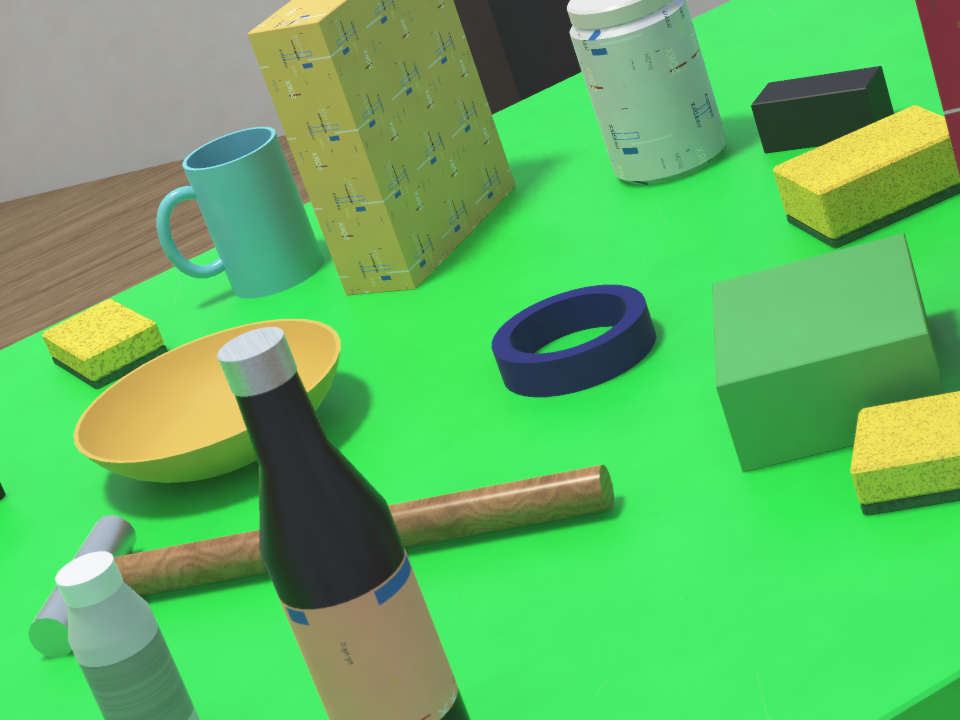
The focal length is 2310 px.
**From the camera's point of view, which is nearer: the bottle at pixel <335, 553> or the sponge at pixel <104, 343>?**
The bottle

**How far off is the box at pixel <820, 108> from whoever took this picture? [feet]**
5.3 feet

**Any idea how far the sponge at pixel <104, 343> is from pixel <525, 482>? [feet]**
1.6 feet

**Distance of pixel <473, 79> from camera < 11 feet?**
Yes

